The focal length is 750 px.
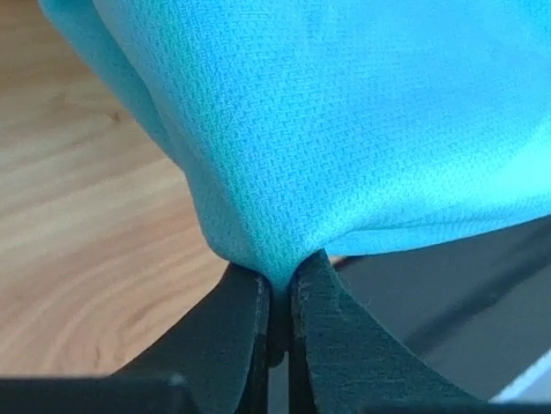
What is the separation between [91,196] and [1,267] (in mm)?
30

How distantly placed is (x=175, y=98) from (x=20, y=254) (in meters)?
0.10

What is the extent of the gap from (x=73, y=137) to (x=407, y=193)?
102mm

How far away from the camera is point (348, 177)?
0.433ft

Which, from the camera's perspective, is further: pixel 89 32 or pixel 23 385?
pixel 89 32

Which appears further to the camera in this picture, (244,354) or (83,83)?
(83,83)

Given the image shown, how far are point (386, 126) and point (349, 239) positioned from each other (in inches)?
0.90

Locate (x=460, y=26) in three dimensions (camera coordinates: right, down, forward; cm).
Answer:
(4.5, -4.4, 17.7)

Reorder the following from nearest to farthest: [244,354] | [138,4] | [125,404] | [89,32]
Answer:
[125,404], [244,354], [138,4], [89,32]

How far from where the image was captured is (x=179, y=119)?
0.413 ft

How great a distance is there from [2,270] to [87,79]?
55 mm

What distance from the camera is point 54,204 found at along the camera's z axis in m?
0.21

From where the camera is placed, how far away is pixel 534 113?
0.17 metres

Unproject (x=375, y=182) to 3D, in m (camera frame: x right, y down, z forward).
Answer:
(0.018, -0.005, 0.136)

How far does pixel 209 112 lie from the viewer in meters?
0.12

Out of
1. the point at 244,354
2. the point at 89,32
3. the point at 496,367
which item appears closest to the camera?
the point at 244,354

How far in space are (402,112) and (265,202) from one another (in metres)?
0.04

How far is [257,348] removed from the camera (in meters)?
0.09

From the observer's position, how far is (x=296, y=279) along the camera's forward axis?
0.11m

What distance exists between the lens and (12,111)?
190 millimetres

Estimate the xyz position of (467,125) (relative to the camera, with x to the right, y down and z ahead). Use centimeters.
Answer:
(4.0, -1.7, 15.7)

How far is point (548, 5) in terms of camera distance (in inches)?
7.98

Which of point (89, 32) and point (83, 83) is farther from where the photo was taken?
point (83, 83)
